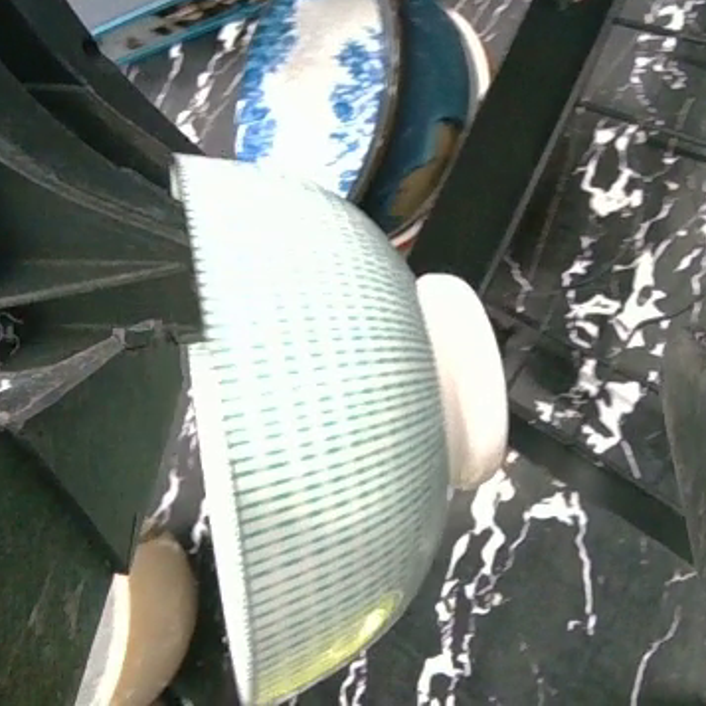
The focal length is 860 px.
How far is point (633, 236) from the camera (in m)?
0.352
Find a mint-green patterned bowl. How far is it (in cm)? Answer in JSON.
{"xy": [345, 358], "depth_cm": 14.0}
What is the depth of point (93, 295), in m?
0.207
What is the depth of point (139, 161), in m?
0.198
